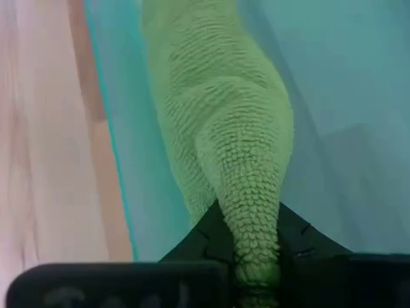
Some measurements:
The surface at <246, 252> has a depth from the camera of 7.2 cm.
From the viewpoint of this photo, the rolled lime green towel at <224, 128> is 8.8 cm away.
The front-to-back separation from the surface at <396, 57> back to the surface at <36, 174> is 3.1 cm.
